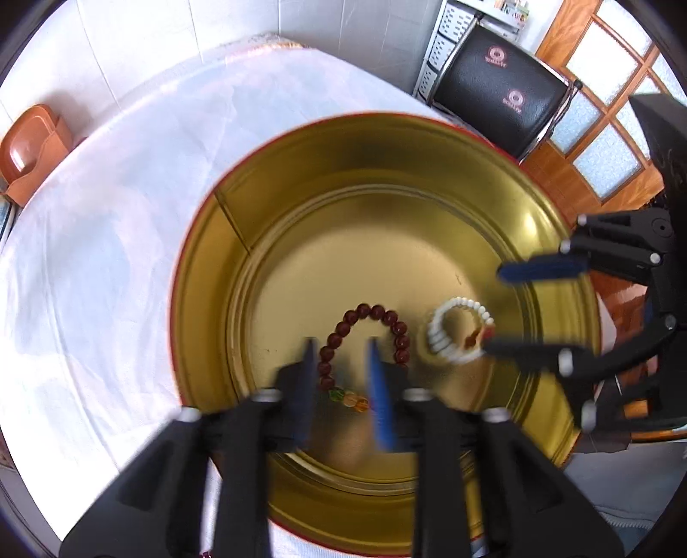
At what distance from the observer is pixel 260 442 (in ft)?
0.202

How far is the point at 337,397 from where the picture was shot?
163mm

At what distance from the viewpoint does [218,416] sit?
0.077m

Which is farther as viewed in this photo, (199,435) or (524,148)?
(524,148)

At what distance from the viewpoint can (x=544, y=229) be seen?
0.165 metres

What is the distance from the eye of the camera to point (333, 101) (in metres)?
0.269

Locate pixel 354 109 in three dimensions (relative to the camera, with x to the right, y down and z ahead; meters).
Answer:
(0.016, -0.205, 0.266)

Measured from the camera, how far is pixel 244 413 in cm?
7.1

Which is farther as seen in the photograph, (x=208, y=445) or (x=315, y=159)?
(x=315, y=159)

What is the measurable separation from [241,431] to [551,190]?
1.401 metres

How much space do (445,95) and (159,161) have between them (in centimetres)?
80.2

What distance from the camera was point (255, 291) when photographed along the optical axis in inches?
7.29

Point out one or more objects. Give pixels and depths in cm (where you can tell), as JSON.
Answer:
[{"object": "desk", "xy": [107, 241]}, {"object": "black chair", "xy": [502, 99], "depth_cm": 51.2}, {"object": "wooden door", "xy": [600, 112]}]

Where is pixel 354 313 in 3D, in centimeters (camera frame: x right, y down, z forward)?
(1.0, 2.3, 18.3)

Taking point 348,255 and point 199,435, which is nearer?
point 199,435

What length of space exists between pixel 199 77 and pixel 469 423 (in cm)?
50.2

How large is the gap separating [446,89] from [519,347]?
838 millimetres

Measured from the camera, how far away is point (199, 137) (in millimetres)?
233
